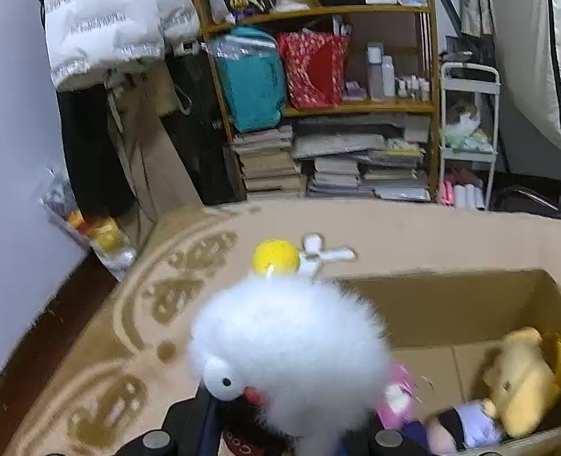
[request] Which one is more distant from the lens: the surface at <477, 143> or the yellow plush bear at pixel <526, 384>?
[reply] surface at <477, 143>
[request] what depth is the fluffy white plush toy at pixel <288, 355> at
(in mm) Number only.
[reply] 81
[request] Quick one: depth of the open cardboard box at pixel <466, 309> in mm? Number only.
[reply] 286
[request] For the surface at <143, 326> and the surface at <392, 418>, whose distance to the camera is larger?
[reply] surface at <143, 326>
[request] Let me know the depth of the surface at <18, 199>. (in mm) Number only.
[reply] 929
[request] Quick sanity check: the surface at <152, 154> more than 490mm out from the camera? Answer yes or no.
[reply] Yes.
